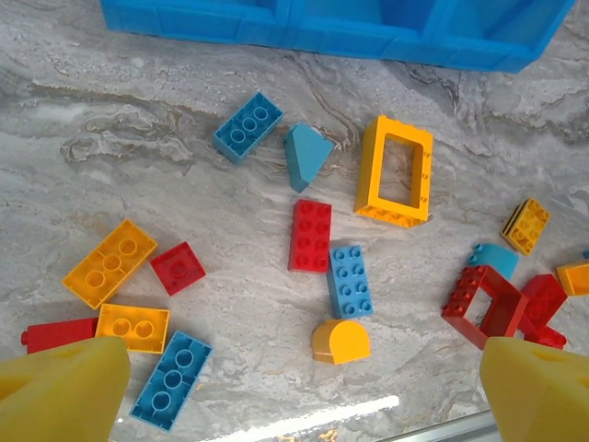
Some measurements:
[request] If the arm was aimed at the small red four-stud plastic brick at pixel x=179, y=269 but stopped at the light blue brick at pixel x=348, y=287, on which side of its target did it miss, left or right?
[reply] Right
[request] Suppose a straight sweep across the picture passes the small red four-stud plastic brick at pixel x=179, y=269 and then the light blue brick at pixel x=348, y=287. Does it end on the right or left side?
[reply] Right
